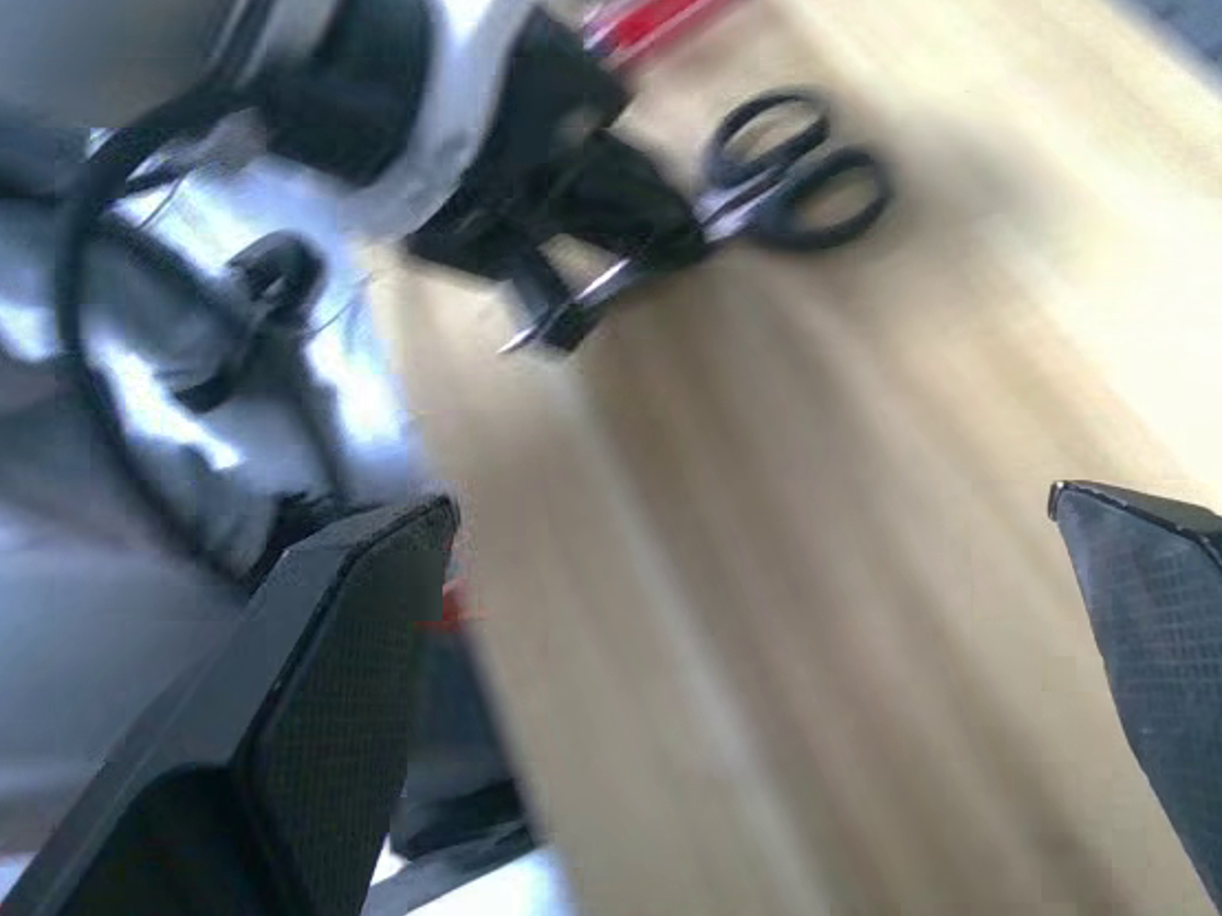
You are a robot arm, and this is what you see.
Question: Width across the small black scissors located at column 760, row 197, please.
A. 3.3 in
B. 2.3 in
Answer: B

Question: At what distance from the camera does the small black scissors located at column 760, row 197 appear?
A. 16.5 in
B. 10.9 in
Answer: B

